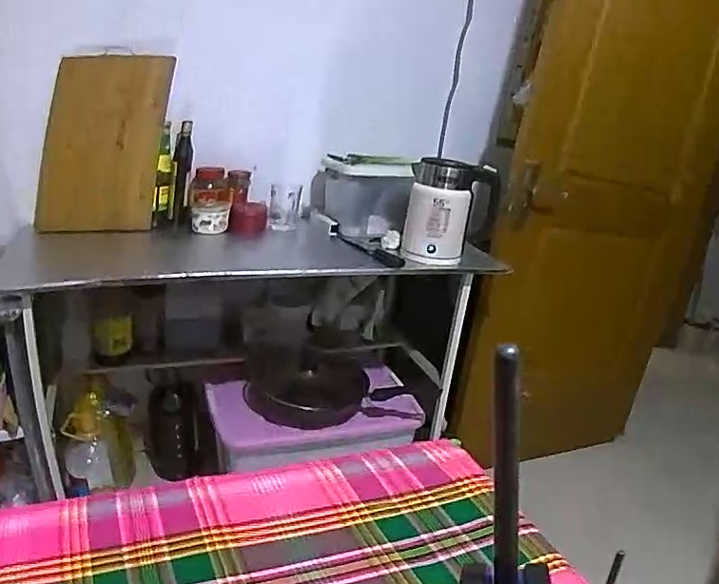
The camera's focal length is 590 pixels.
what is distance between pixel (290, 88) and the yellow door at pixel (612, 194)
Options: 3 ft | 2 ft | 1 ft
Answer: 3 ft
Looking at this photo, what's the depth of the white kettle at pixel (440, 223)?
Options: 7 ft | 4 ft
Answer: 4 ft
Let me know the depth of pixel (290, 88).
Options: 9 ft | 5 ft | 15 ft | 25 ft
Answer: 5 ft
